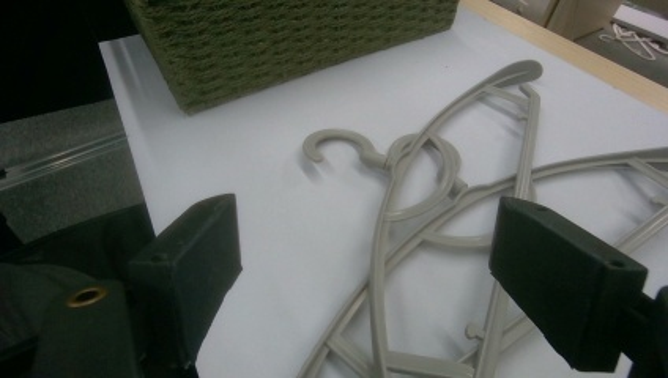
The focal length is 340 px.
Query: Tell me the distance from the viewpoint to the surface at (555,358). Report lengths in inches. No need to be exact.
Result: 8 inches
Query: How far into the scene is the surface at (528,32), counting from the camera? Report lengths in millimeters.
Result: 504 millimeters
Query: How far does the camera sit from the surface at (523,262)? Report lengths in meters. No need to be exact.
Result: 0.09 meters
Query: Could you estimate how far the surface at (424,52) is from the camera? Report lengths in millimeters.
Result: 434 millimeters
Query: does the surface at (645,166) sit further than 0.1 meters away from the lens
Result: yep
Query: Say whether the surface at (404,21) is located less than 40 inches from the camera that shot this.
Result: yep
